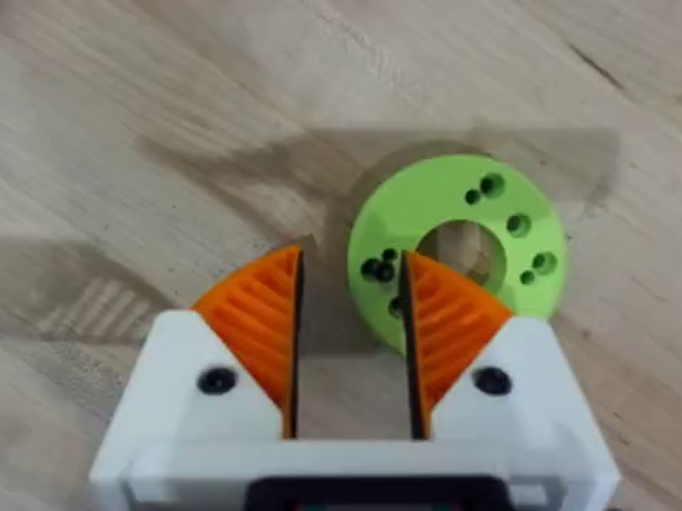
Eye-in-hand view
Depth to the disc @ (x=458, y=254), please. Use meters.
0.227
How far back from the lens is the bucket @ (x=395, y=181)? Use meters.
no bucket in this image
